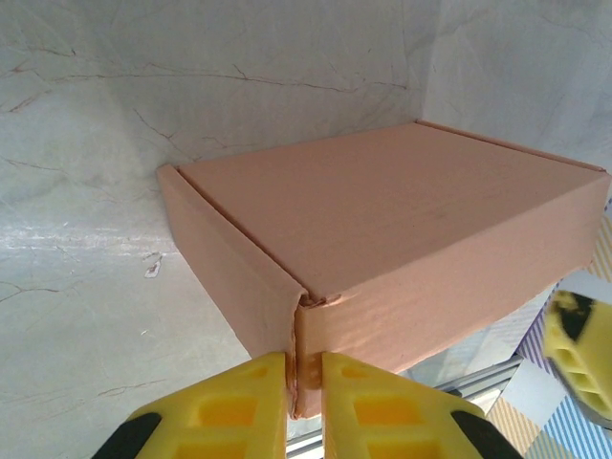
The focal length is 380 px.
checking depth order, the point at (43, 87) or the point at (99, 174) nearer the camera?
the point at (43, 87)
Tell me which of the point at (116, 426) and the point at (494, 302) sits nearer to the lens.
the point at (494, 302)
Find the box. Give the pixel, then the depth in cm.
(382, 220), 11.0 cm
